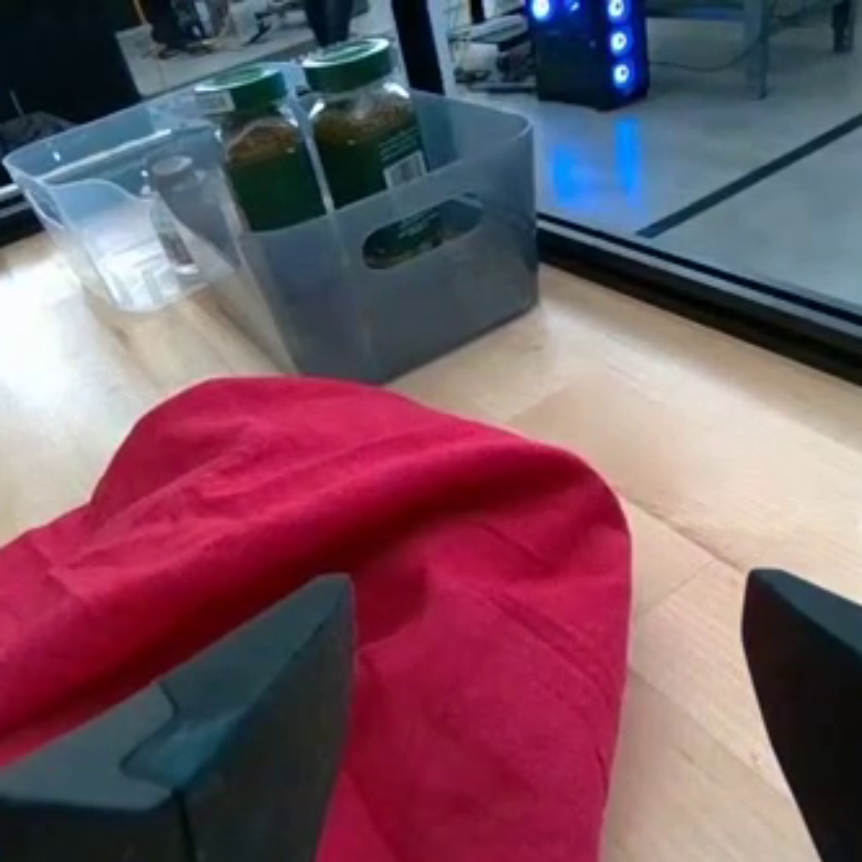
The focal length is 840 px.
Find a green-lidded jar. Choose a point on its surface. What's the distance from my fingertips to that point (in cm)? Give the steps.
Where the fingertips would meet: at (559, 611), depth ≈ 10.9 cm
Green-lidded jar: at (242, 94), depth ≈ 41.4 cm
Forward = object depth - fingertip depth = 41.4 - 10.9 = 30.5 cm
Right of the fingertips ≈ -12.8 cm
Down from the fingertips ≈ -20.5 cm
Distance = √(forward² + right² + down²) = √(30.5² + (-12.8)² + (-20.5)²) = 38.9 cm
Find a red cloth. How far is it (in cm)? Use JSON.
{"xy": [500, 508], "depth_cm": 21.7}
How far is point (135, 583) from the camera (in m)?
0.218
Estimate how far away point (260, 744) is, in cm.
6.9
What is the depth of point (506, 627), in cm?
19.6
